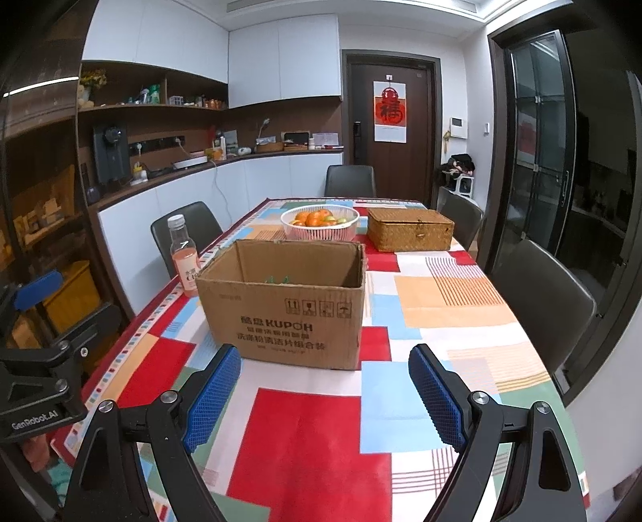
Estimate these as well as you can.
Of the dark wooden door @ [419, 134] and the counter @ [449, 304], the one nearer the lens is the counter.
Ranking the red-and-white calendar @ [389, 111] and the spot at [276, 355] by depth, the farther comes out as the red-and-white calendar @ [389, 111].
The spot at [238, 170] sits 6 ft from the camera.
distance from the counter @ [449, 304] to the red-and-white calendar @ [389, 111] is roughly 8 ft
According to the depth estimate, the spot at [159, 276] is 4 ft from the camera.
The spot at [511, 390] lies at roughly 1 ft from the camera.
